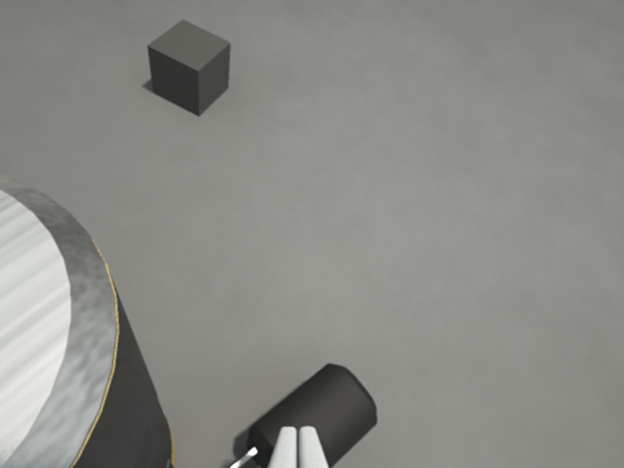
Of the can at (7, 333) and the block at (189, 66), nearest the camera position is the can.
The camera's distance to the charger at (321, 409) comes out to 14.5 centimeters.
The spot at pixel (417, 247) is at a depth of 23.1 centimeters.
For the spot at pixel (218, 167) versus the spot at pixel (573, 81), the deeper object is the spot at pixel (573, 81).
